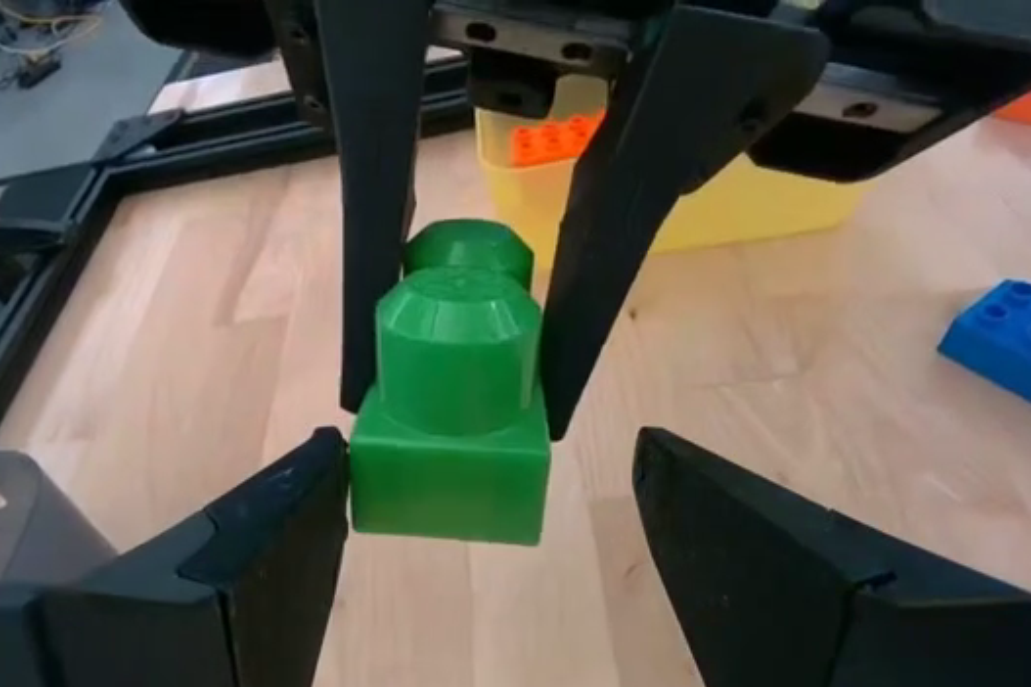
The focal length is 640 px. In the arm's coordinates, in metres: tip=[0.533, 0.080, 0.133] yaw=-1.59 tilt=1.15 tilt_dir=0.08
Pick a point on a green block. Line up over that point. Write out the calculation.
Green block: at (448, 404)
Spot straight below the gripper: (492, 469)
Error right in the picture ≈ -0.004 m
Error up in the picture ≈ -0.003 m
Picture right, in the arm's axes = (cos(yaw), sin(yaw)) = (cos(-1.59), sin(-1.59)) = (-0.019, -1.000)
Picture up, in the arm's axes = (-sin(yaw), cos(yaw)) = (1.000, -0.019)
Move = error right × picture right + error up × picture up = -0.004 × (-0.019, -1.000) + (-0.003) × (1.000, -0.019) = (-0.003, 0.004) m
Target = tip + move = (0.533, 0.080) + (-0.003, 0.004) = (0.530, 0.084) m
Length of the move = √((-0.003)² + 0.004²) = 0.005 m
Lined up before moving (within 0.02 m)? 0.005 < 0.02, so yes
